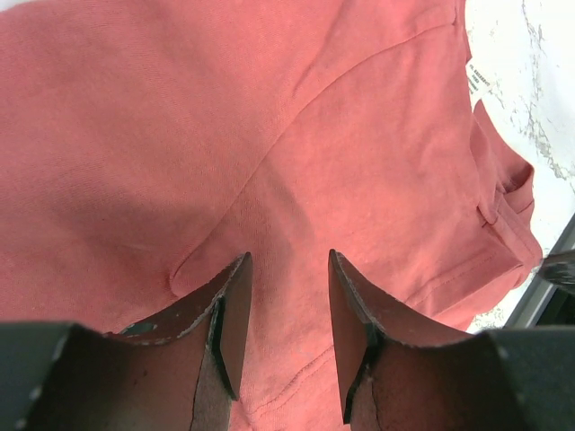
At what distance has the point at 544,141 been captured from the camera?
0.997 ft

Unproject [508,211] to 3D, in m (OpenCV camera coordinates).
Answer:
(0.159, -0.004, 0.258)

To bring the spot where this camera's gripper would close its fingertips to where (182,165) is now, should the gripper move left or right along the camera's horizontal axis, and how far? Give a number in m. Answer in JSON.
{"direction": "left", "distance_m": 0.046}

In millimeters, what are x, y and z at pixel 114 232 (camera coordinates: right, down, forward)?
(-71, 6, 139)

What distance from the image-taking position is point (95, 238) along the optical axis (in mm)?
136

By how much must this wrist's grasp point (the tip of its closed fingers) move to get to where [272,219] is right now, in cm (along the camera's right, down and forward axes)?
(-0.8, -1.7, 2.6)

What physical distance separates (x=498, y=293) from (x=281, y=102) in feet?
0.65

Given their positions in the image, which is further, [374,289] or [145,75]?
[145,75]

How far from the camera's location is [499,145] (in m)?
0.27

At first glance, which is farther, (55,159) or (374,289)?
(55,159)

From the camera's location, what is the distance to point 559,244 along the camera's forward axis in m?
0.33

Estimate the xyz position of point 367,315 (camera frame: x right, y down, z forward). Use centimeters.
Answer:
(1.7, 2.3, 8.1)

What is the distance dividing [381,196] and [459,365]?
0.17 meters

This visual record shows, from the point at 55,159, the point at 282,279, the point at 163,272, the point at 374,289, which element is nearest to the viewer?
the point at 374,289

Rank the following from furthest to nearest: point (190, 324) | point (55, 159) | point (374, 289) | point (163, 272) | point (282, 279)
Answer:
point (282, 279) → point (163, 272) → point (55, 159) → point (374, 289) → point (190, 324)

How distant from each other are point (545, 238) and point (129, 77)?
0.35 metres

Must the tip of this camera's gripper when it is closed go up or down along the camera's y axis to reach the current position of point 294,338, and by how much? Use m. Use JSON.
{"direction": "down", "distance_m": 0.045}

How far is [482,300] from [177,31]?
0.24 meters

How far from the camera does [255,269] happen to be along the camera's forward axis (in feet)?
0.56

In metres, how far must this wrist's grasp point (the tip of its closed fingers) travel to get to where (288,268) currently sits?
0.03

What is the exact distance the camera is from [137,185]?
14.3 centimetres

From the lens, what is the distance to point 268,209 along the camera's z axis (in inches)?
6.82

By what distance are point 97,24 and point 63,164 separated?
55 mm

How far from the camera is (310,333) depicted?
190 millimetres

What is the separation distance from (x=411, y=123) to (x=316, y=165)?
6.9 centimetres

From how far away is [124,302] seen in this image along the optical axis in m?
0.14

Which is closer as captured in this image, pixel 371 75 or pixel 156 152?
pixel 156 152
